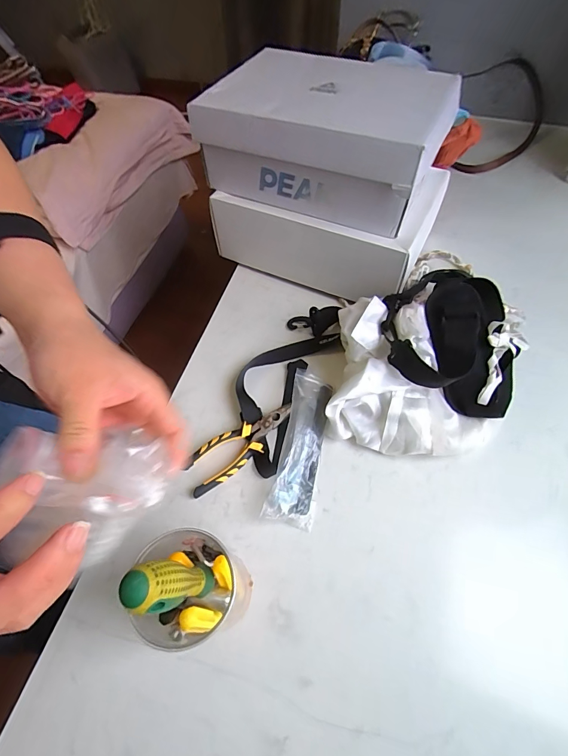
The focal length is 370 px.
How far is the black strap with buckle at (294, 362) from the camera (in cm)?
56.2
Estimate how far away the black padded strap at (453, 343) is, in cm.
50.1
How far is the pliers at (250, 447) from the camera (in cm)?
51.0
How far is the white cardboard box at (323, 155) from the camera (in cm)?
57.6
